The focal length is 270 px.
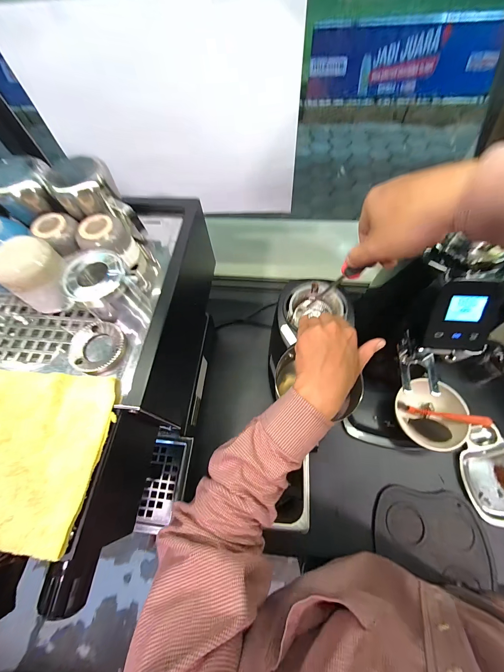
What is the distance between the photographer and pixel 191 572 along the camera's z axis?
26.8 cm

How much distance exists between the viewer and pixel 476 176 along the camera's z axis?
0.518ft

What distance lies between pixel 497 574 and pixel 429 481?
0.542 ft

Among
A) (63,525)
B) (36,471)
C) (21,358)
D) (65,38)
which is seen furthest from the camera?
(65,38)

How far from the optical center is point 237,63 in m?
0.368

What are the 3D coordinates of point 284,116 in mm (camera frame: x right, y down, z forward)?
(49, -328, 397)

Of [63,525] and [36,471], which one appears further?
[36,471]

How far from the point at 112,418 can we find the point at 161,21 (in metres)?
0.504

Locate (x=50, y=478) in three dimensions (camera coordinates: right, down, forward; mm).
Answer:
(-189, 134, 249)

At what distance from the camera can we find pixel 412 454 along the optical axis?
1.894ft

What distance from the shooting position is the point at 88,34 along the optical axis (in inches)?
14.03

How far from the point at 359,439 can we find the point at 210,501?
0.400 metres

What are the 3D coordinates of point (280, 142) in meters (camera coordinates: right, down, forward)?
(0.047, -0.317, 0.434)

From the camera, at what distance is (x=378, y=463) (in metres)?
0.568

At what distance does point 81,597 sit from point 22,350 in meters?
0.270

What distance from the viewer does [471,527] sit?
20.23 inches

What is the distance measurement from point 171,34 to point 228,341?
1.785 feet

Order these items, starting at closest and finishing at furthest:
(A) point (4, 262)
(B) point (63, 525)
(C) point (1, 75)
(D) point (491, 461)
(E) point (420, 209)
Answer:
(E) point (420, 209)
(B) point (63, 525)
(A) point (4, 262)
(C) point (1, 75)
(D) point (491, 461)

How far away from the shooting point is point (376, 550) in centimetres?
50.2

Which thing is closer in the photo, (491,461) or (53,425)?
(53,425)

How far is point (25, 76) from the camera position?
0.395m

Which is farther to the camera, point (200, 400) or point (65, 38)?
point (200, 400)

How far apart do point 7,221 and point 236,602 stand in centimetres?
51.7
